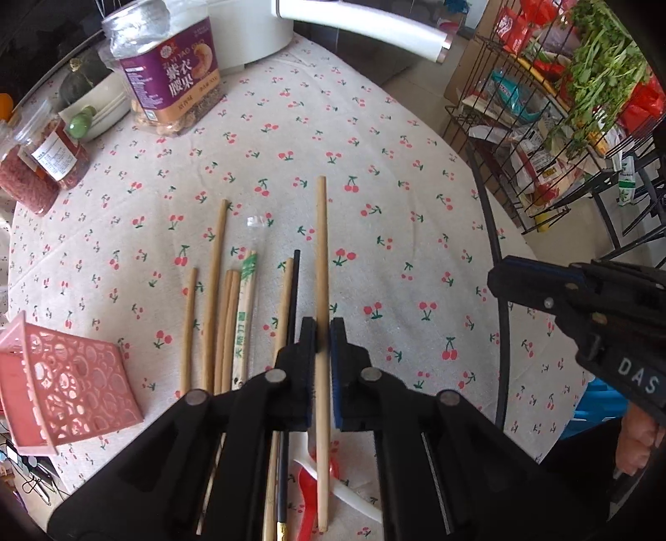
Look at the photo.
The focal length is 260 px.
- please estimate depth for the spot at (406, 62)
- About 0.720 meters
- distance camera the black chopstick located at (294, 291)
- About 0.174 meters
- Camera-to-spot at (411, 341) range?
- About 0.168 meters
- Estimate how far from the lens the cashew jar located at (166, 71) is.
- About 0.147 meters
